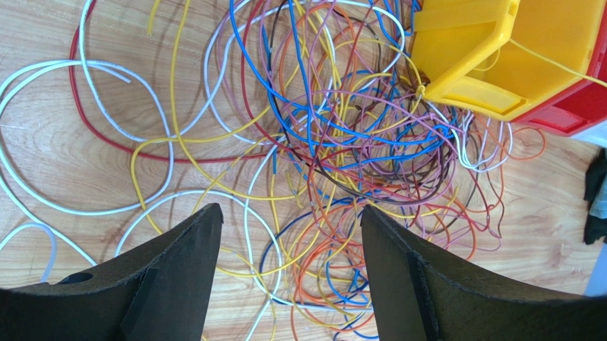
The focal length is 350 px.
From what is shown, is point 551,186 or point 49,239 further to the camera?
point 551,186

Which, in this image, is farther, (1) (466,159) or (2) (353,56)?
(1) (466,159)

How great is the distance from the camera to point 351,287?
315 millimetres

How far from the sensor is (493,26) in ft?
0.706

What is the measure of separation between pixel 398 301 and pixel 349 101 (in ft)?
0.611

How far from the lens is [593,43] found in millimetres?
267

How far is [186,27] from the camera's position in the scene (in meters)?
0.195

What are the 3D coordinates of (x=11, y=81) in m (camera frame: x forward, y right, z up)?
(0.161, -0.140, 0.043)

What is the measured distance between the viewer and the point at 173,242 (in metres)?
0.097

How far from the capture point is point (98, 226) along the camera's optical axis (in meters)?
0.197

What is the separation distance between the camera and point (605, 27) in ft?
0.877

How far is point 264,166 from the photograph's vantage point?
24.2 cm

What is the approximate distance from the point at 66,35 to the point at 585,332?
0.702 ft

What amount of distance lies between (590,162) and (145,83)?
23.31 inches

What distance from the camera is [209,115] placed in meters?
0.213

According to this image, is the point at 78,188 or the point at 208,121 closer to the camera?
the point at 78,188

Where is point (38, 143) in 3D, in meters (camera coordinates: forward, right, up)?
(0.173, -0.135, 0.014)

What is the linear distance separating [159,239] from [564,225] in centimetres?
59.5

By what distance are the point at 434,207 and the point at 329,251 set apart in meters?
0.125

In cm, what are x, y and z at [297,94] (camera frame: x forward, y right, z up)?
(24.0, -0.4, 5.2)

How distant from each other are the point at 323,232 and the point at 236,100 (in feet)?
0.417

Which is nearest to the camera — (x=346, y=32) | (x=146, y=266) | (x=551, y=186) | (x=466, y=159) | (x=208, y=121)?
(x=146, y=266)

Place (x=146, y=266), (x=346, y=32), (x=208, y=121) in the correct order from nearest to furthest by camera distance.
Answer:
(x=146, y=266) < (x=208, y=121) < (x=346, y=32)
